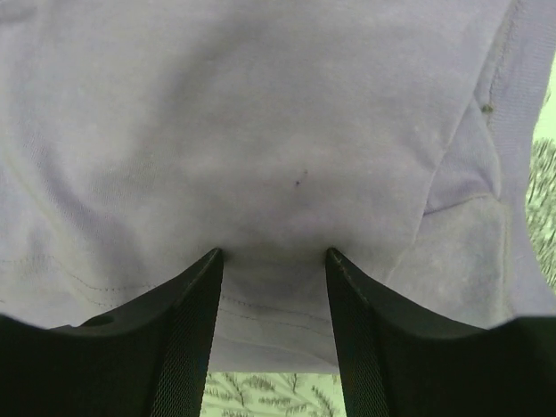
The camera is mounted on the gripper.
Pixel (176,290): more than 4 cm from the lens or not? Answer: Yes.
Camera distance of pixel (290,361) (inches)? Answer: 6.9 in.
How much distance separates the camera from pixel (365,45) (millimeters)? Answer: 119 mm.
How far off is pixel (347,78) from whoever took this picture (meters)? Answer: 0.123 m.
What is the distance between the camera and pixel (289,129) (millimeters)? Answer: 130 mm.
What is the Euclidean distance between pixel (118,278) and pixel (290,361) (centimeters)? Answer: 9.2 cm.
